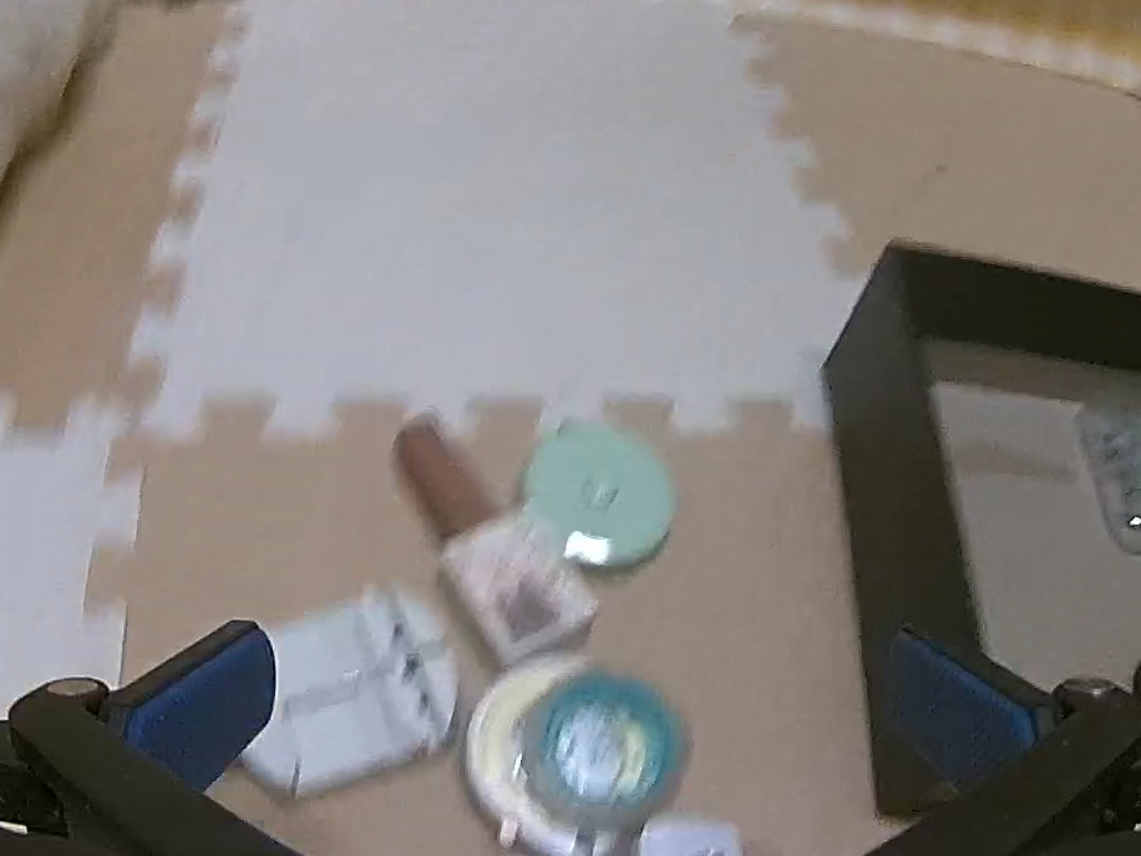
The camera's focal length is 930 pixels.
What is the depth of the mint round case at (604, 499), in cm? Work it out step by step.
Real size ≈ 4.9 cm
Edge pixels: (526, 465), (670, 528)
Size in the image = √((670 − 526)² + (528 − 465)²) = 157 px
Distance from the camera = focal length × real size / size in the image = 930 × 4.9 / 157 = 29.0 cm
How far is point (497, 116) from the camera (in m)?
0.419
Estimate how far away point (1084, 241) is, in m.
0.444
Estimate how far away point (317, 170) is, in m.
0.381
